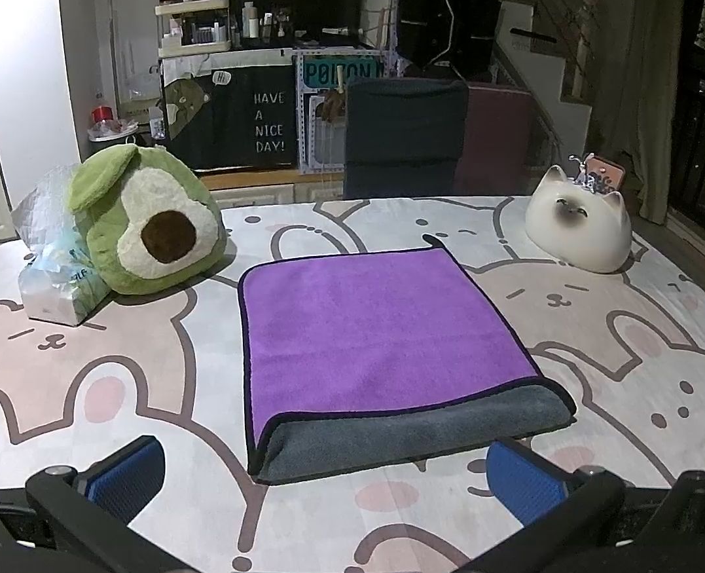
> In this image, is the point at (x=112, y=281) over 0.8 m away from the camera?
no
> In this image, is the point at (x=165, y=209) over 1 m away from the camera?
no
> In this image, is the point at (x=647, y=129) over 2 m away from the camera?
yes
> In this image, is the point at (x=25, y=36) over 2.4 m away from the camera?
no
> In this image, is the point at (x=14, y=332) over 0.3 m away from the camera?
yes
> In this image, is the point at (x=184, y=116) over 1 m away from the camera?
yes
